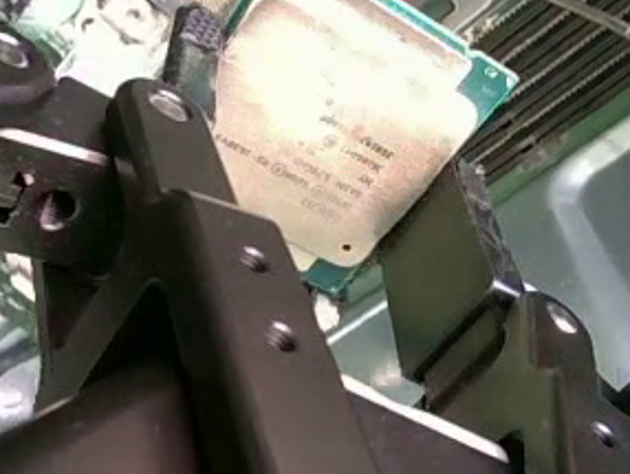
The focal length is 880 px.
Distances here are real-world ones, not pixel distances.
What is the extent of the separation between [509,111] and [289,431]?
193 mm

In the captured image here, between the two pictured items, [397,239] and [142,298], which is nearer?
[142,298]

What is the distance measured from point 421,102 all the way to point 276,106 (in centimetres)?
2.4

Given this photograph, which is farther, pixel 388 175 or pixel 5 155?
pixel 388 175

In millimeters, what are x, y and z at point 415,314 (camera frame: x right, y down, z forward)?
(16, 13, 145)

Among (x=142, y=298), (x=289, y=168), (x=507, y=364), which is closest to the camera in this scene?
(x=142, y=298)

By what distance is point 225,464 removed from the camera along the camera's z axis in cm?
7.2

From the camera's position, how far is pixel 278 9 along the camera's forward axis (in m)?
0.138

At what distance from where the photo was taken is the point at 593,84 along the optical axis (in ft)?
0.813

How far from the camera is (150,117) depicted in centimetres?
11.3

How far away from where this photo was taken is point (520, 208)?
0.866ft

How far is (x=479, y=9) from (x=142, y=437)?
0.610ft

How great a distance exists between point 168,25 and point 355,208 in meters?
0.098

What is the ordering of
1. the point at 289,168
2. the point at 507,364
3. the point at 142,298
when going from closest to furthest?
the point at 142,298 < the point at 507,364 < the point at 289,168

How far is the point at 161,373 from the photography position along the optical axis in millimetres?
82

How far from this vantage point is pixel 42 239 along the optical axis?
0.374 ft

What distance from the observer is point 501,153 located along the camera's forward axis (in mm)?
258

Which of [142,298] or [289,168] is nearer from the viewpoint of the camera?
[142,298]

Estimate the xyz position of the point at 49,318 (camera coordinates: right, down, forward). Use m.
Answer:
(-0.037, 0.011, 0.119)

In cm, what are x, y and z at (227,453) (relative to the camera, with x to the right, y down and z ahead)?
(-0.7, 1.8, 7.2)

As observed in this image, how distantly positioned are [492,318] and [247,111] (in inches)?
2.02

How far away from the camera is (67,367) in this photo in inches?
4.33
